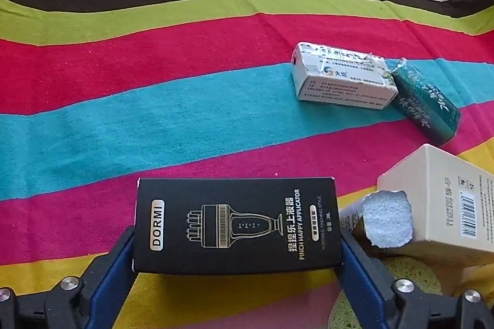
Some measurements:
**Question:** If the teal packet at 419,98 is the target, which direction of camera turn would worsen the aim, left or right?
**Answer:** left

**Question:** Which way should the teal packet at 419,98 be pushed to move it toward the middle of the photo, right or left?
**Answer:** left

